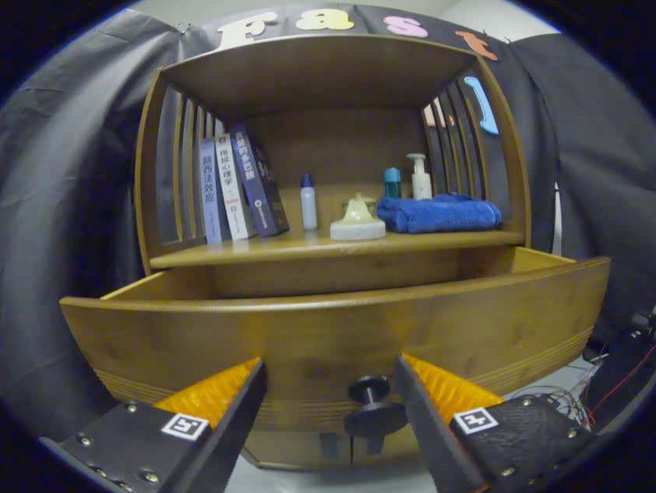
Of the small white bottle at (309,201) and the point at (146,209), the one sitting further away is the small white bottle at (309,201).
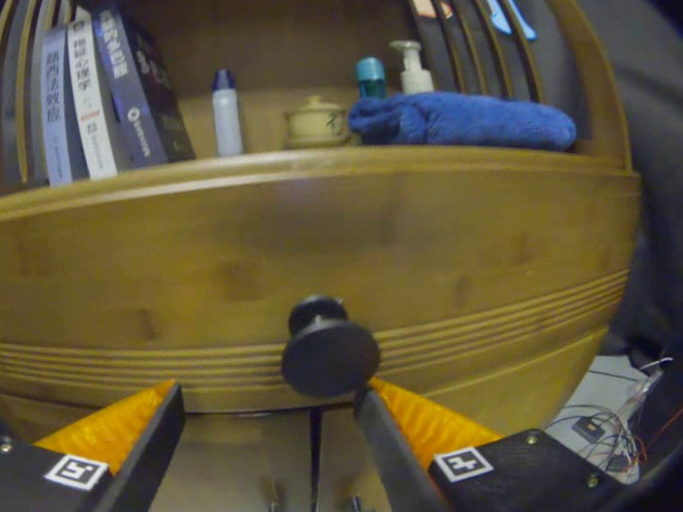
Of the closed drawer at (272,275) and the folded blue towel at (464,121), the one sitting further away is the folded blue towel.
